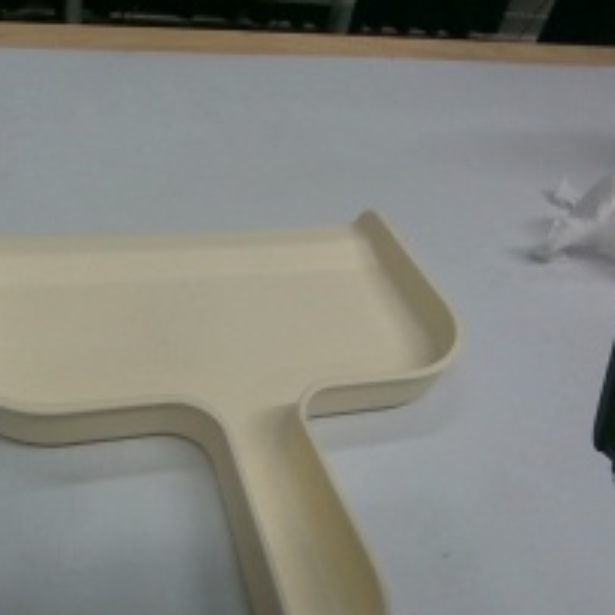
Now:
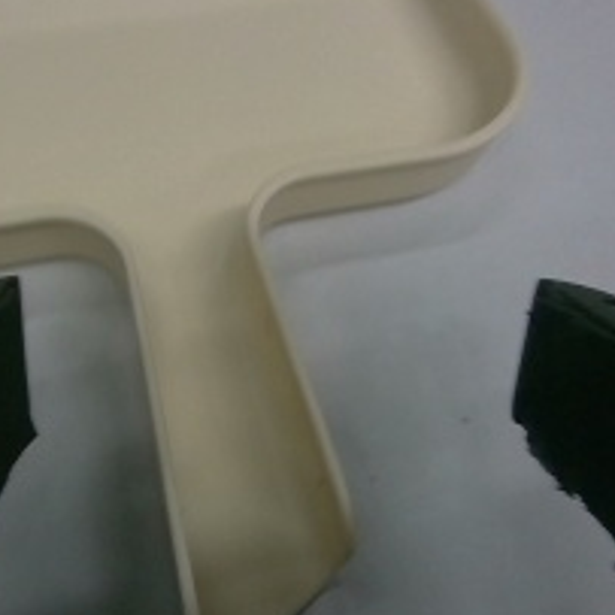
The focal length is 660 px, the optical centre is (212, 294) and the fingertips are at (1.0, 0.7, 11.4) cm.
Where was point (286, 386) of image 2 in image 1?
[333, 516]
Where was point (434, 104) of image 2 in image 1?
[404, 345]
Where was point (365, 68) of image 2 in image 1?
[356, 318]
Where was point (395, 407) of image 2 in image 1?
[400, 544]
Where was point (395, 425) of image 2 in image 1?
[401, 556]
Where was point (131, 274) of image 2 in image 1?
[229, 439]
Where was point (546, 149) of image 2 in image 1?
[478, 379]
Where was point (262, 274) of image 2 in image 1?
[313, 444]
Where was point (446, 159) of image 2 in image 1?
[418, 379]
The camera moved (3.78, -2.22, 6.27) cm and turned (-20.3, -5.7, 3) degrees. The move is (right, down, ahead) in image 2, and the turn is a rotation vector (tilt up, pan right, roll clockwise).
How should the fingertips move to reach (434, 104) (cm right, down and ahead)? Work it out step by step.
In image 1: (404, 345)
Lens distortion: small
Without the rotation = (404, 345) rotated by (20.3, 5.7, -3) degrees = (484, 91)
Parallax in x = 484 - 434 = 50 px
Pixels from centre = 484 - 212 = 272 px
Depth = (focal length * move right - pixels from centre * move ahead) / parallax = (660 * 3.78 - 272 * 6.27) / 50 = (2494.8 - 1705.44) / 50 = 789.36 / 50 = 15.8 cm
Right of the camera = (x - centre x) * depth / focal length = (434 - 212) * 15.8 / 660 = 5.3 cm
Down from the camera = (y - centre y) * depth / focal length = (104 - 294) * 15.8 / 660 = -4.5 cm
From the fingertips = (right, down, depth) - fingertips = (5.3, -4.5, 15.8) - (1.0, 0.7, 11.4) = (4.3, -5.2, 4.4) cm
Would the fingertips close on that exact spot? no
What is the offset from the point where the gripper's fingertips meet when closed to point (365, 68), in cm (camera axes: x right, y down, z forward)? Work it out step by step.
In image 1: (356, 318)
Lens distortion: small
Without the rotation = (356, 318) rotated by (20.3, 5.7, -3) degrees = (432, 64)
Parallax in x = 432 - 365 = 67 px
Pixels from centre = 432 - 212 = 220 px
Depth = (focal length * move right - pixels from centre * move ahead) / parallax = (660 * 3.78 - 220 * 6.27) / 67 = (2494.8 - 1379.4) / 67 = 1115.4 / 67 = 16.6 cm
Right of the camera = (x - centre x) * depth / focal length = (365 - 212) * 16.6 / 660 = 3.8 cm
Down from the camera = (y - centre y) * depth / focal length = (68 - 294) * 16.6 / 660 = -5.7 cm
From the fingertips = (right, down, depth) - fingertips = (3.8, -5.7, 16.6) - (1.0, 0.7, 11.4) = (2.8, -6.4, 5.2) cm
Would the fingertips close on that exact spot? no
